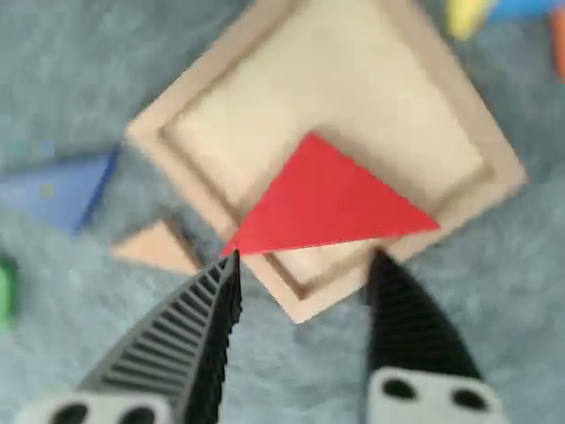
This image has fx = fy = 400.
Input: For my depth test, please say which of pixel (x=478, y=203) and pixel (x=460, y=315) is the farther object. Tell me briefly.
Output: Pixel (x=460, y=315) is farther.
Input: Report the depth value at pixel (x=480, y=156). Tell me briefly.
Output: 15.8 centimetres or so.
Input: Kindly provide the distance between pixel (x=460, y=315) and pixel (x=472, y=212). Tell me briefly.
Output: I get 5.6 centimetres.
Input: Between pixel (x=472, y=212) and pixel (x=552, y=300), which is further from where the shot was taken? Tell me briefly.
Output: Pixel (x=552, y=300) lies farther out.
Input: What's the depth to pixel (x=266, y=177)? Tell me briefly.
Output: Roughly 17.0 centimetres from the viewpoint.
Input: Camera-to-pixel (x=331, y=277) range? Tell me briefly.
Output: I'd say 18.4 centimetres.
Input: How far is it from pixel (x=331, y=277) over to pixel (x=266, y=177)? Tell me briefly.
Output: The distance is about 5.4 centimetres.
